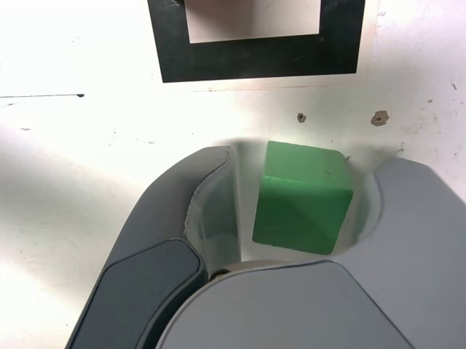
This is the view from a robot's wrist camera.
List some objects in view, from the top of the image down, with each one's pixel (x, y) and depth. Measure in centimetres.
- black square frame: [335, 49], 13.1 cm
- green cube: [306, 193], 12.0 cm

